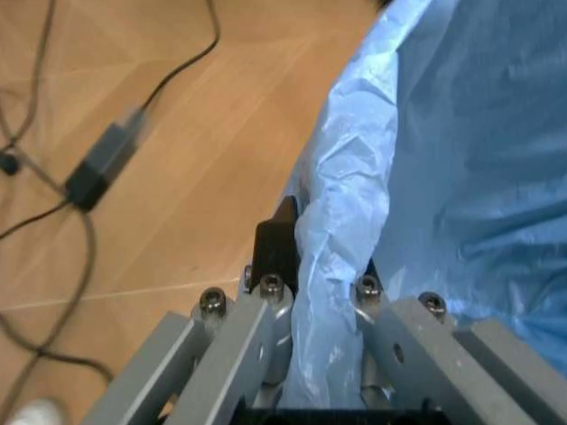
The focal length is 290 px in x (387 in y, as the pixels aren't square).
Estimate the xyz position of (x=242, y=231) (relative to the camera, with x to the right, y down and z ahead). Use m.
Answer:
(-0.069, 0.024, 0.500)

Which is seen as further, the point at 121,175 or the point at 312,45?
the point at 312,45

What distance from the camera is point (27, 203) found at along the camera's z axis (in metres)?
0.54

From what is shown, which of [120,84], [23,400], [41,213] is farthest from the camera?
[120,84]

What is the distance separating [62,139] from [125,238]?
242mm

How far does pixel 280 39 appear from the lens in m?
0.65

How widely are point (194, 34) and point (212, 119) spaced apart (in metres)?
0.20

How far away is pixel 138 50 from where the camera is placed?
0.66m

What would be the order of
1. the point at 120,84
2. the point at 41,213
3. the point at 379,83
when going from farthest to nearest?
1. the point at 120,84
2. the point at 41,213
3. the point at 379,83

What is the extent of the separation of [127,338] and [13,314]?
0.654 ft

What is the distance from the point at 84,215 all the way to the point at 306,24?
1.767 feet

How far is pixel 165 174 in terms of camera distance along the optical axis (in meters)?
0.55

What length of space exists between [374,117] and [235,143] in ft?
1.55

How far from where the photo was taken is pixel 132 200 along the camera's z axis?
530 millimetres

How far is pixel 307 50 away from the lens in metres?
0.63

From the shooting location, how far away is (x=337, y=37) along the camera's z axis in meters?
0.64

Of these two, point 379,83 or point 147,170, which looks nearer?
point 379,83

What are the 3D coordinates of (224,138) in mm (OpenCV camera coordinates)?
(-113, -107, 566)

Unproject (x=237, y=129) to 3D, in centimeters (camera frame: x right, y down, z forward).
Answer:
(-8.8, -12.1, 57.2)

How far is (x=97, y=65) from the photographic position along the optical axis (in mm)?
655

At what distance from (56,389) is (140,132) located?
35.0 cm

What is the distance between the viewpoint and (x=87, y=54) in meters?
0.67
